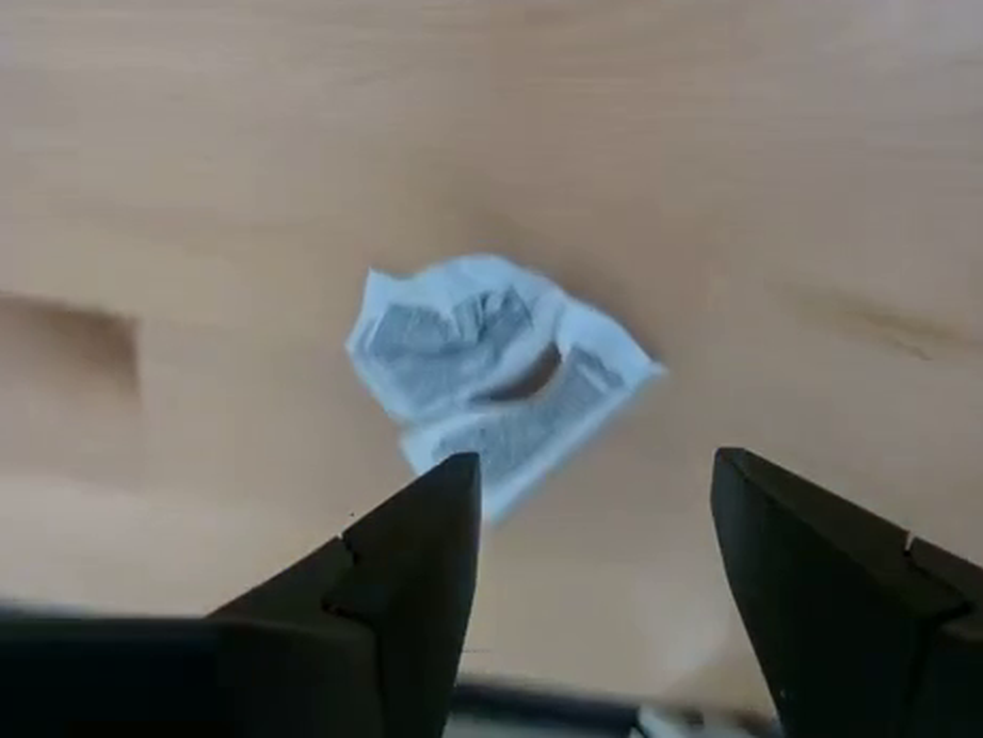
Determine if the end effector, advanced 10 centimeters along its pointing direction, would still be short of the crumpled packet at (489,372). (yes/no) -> no
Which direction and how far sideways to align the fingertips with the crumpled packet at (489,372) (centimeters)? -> 1.9 centimeters to the left to line up with the crumpled packet at (489,372).
